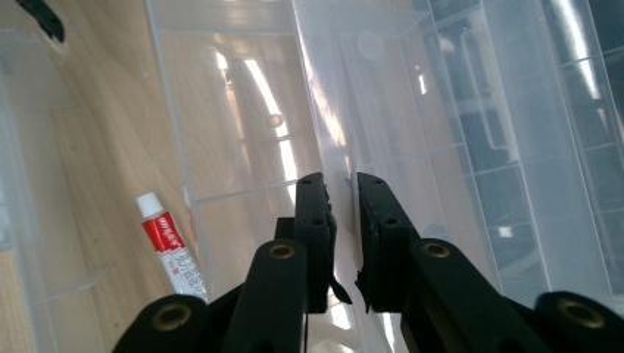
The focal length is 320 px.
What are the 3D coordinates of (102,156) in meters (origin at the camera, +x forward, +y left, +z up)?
(0.239, 0.157, 0.015)

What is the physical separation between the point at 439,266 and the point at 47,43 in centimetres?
30.0

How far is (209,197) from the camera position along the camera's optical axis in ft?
0.87

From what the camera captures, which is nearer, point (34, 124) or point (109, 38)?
point (34, 124)

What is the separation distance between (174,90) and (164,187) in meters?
0.08

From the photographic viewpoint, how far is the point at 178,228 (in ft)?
0.84

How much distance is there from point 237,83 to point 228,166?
74 mm

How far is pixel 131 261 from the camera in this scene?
23.9 cm

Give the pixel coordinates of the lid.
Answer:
[455, 111]

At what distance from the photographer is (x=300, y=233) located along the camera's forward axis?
8.0 centimetres

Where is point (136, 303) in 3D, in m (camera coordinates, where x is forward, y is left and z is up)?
(0.236, 0.130, -0.095)

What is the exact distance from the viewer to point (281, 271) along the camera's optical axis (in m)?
0.07

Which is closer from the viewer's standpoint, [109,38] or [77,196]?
[77,196]

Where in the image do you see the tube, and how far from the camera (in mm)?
(172, 255), 233 mm

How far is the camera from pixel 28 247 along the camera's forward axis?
21.3 cm

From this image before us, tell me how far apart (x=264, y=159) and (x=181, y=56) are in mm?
111

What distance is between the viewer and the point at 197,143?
0.881ft

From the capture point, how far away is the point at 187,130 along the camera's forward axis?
26.7 cm

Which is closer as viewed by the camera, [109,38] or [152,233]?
[152,233]
